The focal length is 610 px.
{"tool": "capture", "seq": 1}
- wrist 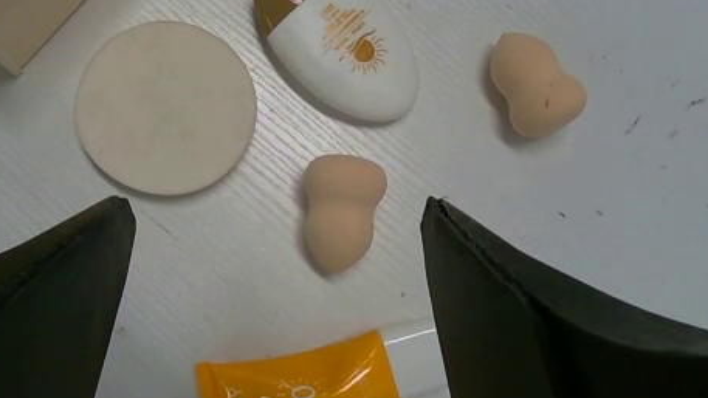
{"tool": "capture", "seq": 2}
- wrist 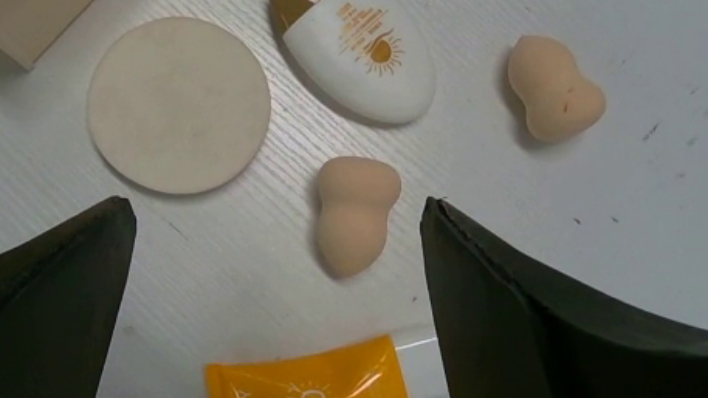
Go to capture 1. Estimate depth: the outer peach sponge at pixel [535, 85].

301 millimeters

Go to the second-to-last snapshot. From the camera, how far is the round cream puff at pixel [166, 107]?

299 millimeters

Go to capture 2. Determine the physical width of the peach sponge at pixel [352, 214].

33 millimeters

